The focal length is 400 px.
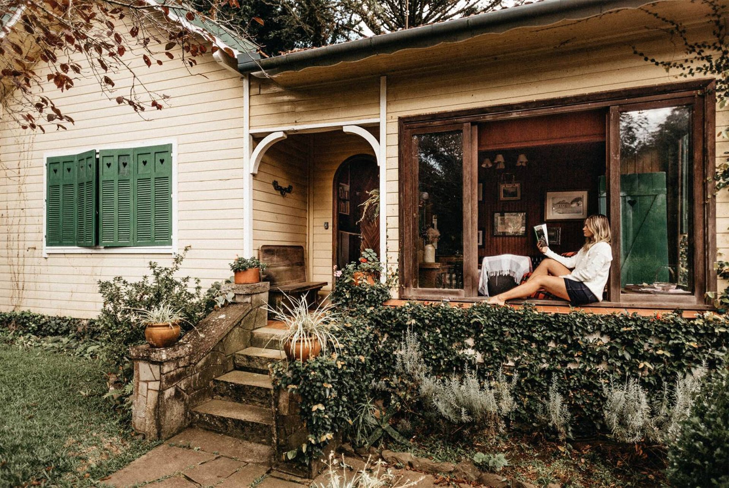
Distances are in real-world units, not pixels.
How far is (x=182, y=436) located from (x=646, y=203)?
514cm

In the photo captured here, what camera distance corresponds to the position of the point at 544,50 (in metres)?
4.16

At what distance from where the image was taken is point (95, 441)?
3.64 metres

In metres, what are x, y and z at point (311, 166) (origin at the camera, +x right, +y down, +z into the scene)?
(-0.91, -1.32, 6.88)

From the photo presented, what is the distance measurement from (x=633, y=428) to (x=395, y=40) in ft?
13.3

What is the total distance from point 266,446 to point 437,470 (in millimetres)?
1557

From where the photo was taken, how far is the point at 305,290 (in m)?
5.99

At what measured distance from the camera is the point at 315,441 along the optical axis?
3.20m

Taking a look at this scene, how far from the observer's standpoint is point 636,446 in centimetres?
325

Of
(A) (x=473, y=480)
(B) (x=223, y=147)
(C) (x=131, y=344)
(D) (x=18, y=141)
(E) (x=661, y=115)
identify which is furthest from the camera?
(D) (x=18, y=141)

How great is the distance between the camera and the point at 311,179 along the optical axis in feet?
22.5

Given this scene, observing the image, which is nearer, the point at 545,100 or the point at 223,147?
the point at 545,100

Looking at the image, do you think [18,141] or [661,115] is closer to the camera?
[661,115]

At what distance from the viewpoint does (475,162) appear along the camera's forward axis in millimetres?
4500

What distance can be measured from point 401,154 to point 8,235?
7.39m

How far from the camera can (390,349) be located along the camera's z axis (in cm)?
429

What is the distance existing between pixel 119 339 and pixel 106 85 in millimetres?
3814

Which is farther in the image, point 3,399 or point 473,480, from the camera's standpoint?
point 3,399

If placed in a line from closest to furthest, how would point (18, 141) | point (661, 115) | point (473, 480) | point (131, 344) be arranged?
point (473, 480), point (661, 115), point (131, 344), point (18, 141)

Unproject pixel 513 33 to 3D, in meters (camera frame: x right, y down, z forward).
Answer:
(1.37, -1.94, 3.73)

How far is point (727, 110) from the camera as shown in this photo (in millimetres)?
3668

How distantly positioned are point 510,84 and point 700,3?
1.59 m

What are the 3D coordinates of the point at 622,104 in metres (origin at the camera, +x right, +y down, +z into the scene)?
(2.51, -1.35, 3.94)
